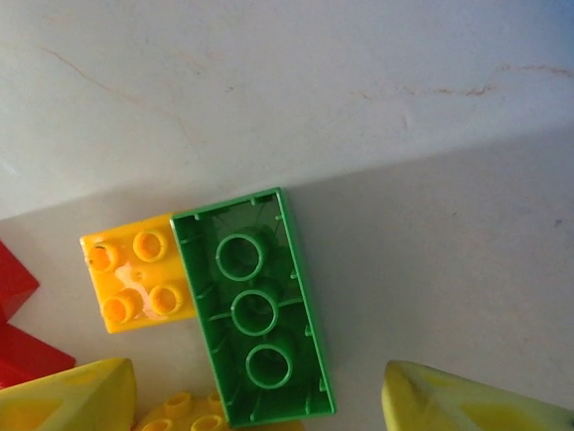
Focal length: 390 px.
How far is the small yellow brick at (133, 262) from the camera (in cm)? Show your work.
Real size ≈ 3.1 cm
Endpoints: (125, 226), (149, 326)
Size in the image = √((149 − 125)² + (326 − 226)²) = 103 px
Distance = focal length × real size / size in the image = 390 × 3.1 / 103 = 11.7 cm
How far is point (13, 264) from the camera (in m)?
0.14
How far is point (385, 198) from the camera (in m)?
0.12
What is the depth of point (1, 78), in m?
0.14
